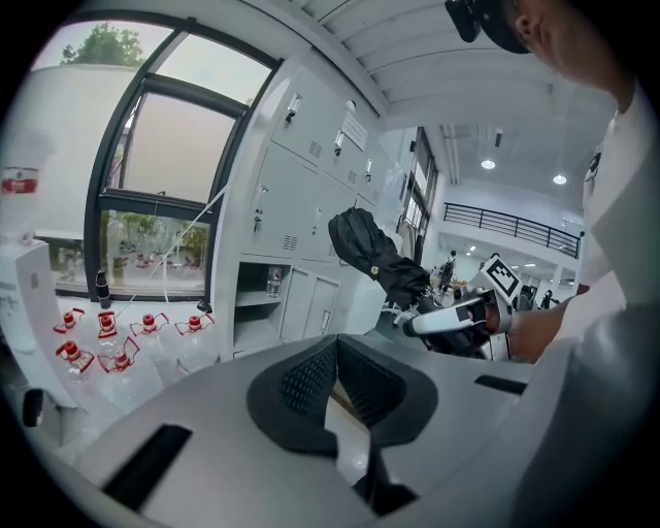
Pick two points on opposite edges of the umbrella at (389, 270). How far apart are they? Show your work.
Actual span ≈ 20.1 cm
Edge pixels: (336, 215), (418, 301)
Span in the image = √((418 - 336)² + (301 - 215)²) = 119 px
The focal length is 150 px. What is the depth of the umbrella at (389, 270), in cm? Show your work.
Distance = focal length · actual span / span in the image = 150 · 20.1 / 119 = 25.3 cm
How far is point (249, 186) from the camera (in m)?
0.501
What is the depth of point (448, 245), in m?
5.486
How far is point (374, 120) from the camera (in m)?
1.434
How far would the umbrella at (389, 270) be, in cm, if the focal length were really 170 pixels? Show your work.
Distance = focal length · actual span / span in the image = 170 · 20.1 / 119 = 28.7 cm
